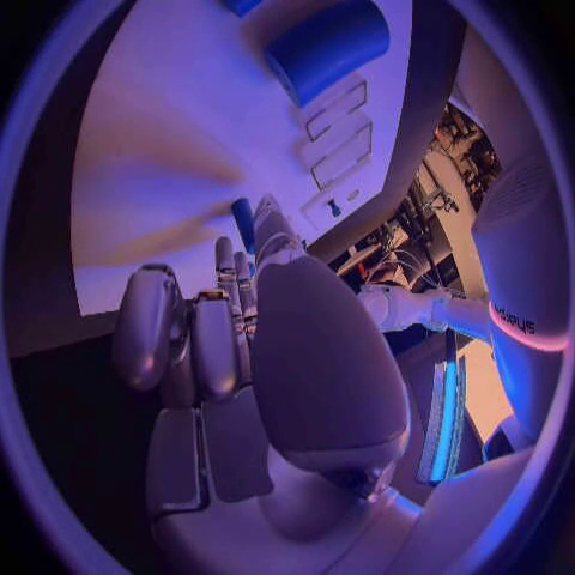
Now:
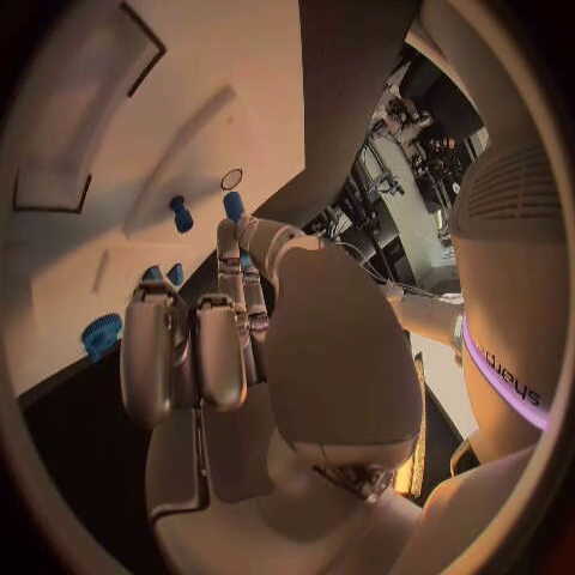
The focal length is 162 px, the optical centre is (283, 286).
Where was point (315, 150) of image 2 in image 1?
[389, 180]
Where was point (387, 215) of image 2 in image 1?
[441, 230]
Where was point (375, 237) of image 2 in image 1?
[429, 251]
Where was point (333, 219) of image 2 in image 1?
[389, 233]
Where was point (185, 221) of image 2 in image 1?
[338, 212]
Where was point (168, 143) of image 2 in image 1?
[342, 175]
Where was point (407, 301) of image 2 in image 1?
[453, 303]
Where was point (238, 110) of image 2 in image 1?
[367, 165]
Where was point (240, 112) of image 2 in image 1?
[367, 166]
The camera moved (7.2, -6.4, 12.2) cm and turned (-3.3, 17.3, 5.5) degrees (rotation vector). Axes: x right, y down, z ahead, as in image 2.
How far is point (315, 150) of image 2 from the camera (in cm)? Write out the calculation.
In image 1: (389, 180)
Lens distortion: too large to triangulate
Depth by eye: about 18.2 cm
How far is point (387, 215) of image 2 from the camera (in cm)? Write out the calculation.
In image 1: (441, 230)
Lens distortion: too large to triangulate
Depth by eye: about 127.4 cm
